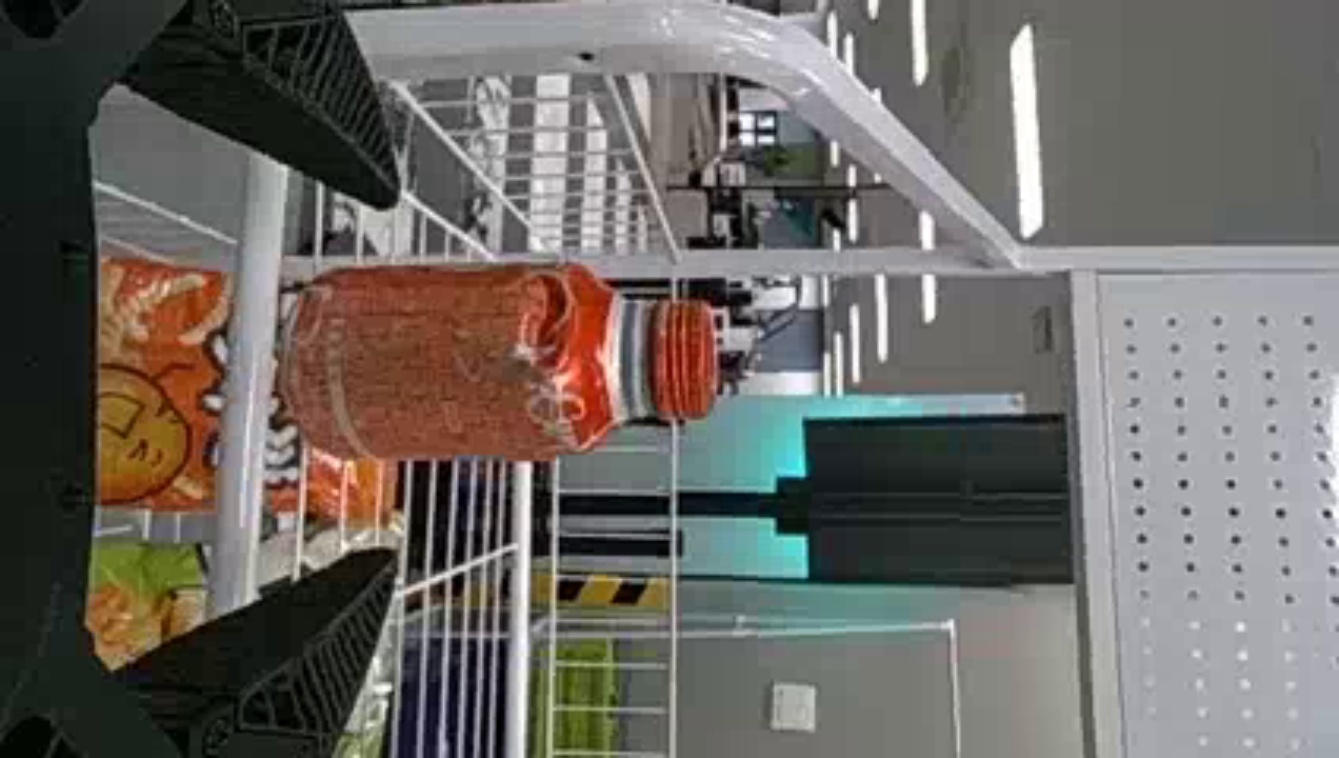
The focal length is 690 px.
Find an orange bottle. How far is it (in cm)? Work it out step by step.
Pixel: (459, 361)
Edge pixels: (282, 363), (715, 363)
Span in pixels = 715 − 282 = 433 px
Real span ≈ 12.9 cm
Depth = focal length × real span ÷ span in pixels = 690 × 12.9 ÷ 433 = 20.6 cm
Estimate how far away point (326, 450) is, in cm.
21.5
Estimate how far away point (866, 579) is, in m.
1.37
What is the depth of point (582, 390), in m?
0.20
